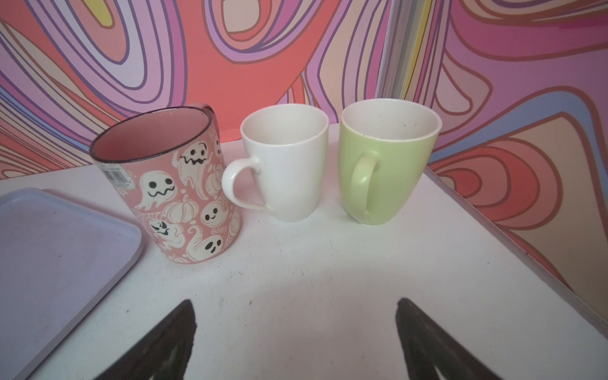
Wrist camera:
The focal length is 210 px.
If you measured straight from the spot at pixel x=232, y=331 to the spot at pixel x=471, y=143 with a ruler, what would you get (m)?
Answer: 0.359 m
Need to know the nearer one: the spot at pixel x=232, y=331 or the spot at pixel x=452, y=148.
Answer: the spot at pixel x=232, y=331
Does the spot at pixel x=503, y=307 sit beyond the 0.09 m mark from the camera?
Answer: yes
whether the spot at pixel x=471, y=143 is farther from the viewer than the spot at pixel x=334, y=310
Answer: yes
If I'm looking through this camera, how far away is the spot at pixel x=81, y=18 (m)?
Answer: 0.299 m
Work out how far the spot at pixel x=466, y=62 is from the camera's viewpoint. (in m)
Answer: 0.280 m
